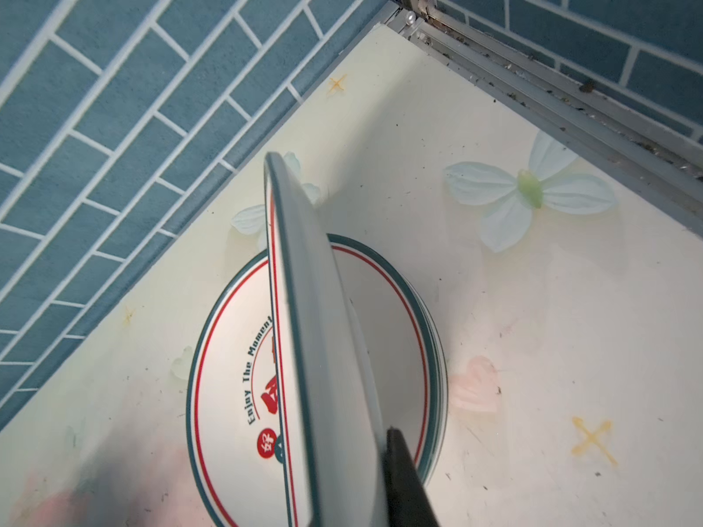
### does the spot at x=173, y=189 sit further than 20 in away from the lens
Nope.

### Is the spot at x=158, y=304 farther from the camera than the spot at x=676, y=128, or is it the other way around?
The spot at x=158, y=304.

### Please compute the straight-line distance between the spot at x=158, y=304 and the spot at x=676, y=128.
Roughly 21.1 in.

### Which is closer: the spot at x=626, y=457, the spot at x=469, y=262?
The spot at x=626, y=457.

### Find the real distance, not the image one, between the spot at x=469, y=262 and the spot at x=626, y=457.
Roughly 5.3 in.

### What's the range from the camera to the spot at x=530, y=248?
Roughly 8.0 in.

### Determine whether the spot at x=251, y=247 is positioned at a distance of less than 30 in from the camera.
Yep.

